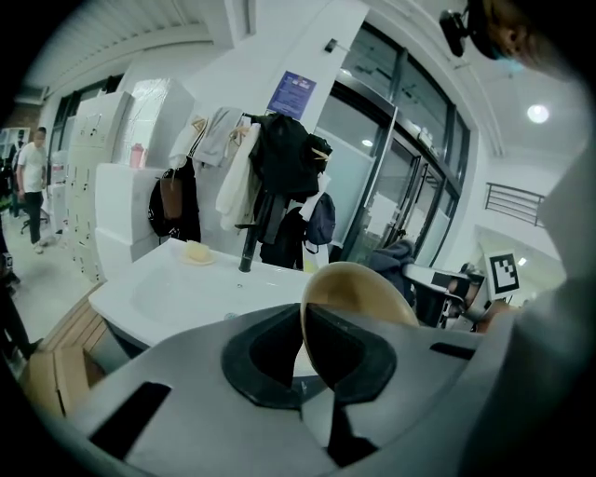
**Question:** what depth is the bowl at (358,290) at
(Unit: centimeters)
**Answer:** 13.5 centimeters or so.

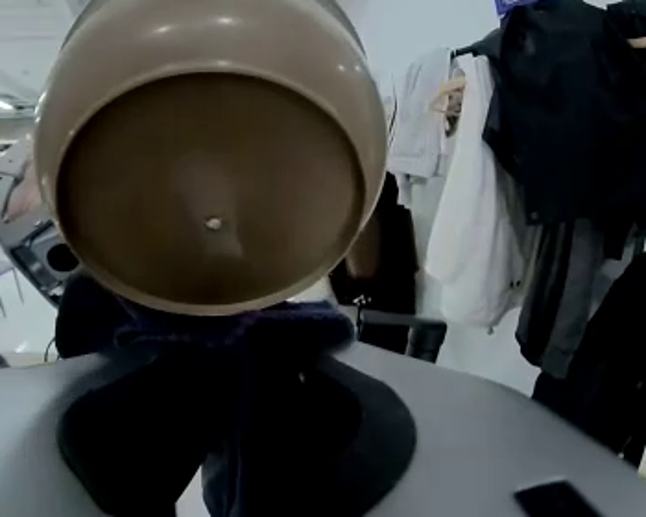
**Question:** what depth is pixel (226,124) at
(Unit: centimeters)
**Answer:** 5.7 centimeters or so.

